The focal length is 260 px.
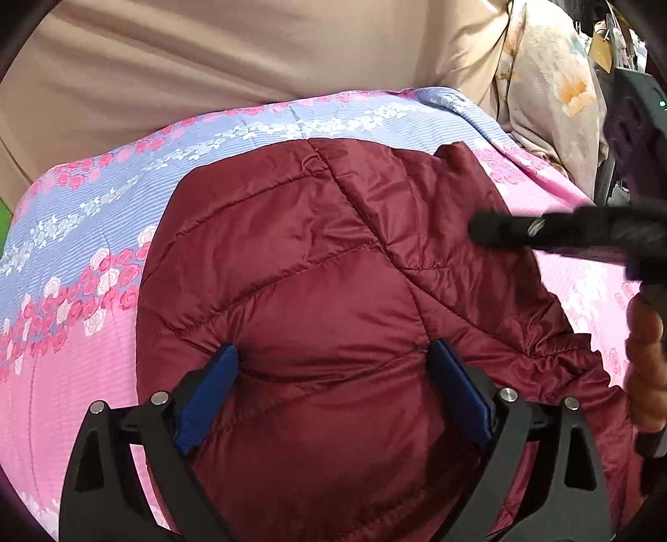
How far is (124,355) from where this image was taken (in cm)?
16.8

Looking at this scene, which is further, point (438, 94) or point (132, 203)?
point (438, 94)

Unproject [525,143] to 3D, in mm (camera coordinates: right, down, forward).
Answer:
(450, -302, 403)

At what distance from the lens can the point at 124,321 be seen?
192mm

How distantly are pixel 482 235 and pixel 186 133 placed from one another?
494mm

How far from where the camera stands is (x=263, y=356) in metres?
0.11

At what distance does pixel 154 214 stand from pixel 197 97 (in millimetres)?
276

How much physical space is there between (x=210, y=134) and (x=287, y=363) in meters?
0.42

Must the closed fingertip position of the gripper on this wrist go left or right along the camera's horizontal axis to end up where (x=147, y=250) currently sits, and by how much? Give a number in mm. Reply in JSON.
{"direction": "left", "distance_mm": 222}

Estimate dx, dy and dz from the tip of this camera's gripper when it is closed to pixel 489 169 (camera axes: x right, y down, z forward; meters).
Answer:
(0.275, -0.214, 0.223)

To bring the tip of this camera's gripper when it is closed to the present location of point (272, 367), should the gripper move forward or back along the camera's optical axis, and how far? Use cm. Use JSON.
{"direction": "back", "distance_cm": 2.3}

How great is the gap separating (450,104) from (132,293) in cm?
63.6

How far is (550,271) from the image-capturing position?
23.4 centimetres

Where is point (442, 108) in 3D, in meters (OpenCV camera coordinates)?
(0.248, -0.366, 0.438)

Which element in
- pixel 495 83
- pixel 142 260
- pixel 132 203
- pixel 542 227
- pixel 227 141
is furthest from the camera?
pixel 495 83

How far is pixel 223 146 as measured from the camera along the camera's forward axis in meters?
0.34

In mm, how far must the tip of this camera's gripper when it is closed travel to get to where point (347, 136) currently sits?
359

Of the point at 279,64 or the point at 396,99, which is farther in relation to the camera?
the point at 396,99

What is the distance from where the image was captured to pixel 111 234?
26.3cm

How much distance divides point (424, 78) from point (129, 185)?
0.67m

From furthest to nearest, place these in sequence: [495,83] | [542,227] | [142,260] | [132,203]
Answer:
[495,83] > [132,203] > [142,260] > [542,227]

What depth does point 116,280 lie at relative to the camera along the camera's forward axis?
223mm

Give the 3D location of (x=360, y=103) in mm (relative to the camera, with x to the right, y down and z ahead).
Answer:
(62, -351, 441)

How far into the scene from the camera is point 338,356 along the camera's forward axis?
0.349 feet

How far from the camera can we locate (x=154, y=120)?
354 millimetres

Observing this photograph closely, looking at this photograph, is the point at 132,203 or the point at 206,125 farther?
the point at 206,125

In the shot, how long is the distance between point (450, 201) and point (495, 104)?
0.60 meters
